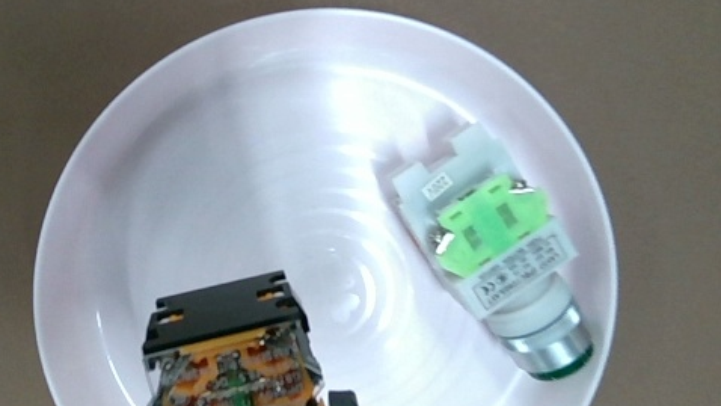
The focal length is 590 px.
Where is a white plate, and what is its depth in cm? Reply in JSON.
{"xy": [237, 160], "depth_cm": 19.1}
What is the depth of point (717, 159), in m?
0.200
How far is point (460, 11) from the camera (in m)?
0.188
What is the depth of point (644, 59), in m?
0.193
